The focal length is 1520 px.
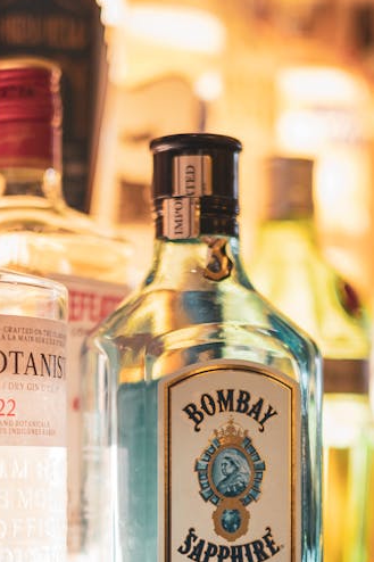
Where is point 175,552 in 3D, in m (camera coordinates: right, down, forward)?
(0.00, 0.10, 0.58)

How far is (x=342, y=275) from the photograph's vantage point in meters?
0.92

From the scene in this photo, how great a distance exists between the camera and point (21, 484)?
567 millimetres

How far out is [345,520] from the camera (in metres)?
0.87

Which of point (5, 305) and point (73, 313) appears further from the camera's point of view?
point (73, 313)

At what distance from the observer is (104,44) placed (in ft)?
2.72

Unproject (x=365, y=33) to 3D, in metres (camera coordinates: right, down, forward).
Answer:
(0.15, -0.20, 1.28)

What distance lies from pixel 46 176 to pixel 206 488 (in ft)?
0.65

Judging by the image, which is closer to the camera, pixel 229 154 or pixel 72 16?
pixel 229 154

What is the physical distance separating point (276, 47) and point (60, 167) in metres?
0.41

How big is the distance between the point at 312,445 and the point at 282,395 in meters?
0.03

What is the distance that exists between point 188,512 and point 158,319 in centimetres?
8

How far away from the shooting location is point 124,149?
931 millimetres

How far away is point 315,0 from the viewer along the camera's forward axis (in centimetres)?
116

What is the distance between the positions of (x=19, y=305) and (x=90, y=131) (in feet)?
0.87

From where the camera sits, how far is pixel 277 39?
1137 mm

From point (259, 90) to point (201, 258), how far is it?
1.63ft

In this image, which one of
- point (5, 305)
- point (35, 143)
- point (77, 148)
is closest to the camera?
point (5, 305)

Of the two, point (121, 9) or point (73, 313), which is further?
point (121, 9)

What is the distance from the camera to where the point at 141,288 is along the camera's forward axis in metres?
0.63

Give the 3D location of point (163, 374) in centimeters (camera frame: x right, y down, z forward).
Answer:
(-1, 4, 59)

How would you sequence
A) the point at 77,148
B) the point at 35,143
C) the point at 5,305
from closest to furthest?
the point at 5,305, the point at 35,143, the point at 77,148

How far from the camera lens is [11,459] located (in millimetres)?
563
